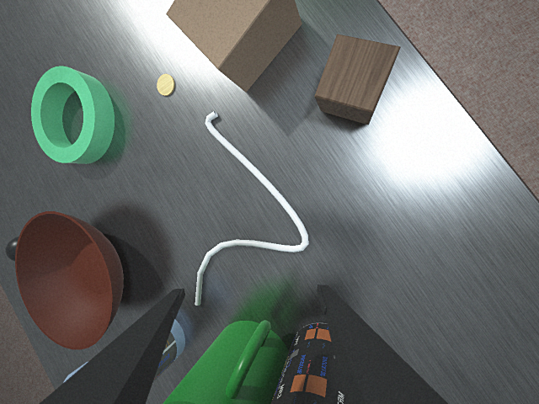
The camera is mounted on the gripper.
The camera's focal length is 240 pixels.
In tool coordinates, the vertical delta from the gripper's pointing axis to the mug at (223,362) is 11 cm down.
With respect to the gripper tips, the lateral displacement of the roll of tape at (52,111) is 27 cm to the left.
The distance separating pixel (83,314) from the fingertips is 32 cm.
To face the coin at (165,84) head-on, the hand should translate 10 cm to the left and 11 cm up.
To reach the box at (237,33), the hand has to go left.
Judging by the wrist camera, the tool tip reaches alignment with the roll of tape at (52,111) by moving up.
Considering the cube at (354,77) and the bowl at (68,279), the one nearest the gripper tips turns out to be the cube.
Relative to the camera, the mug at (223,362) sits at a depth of 20 cm.
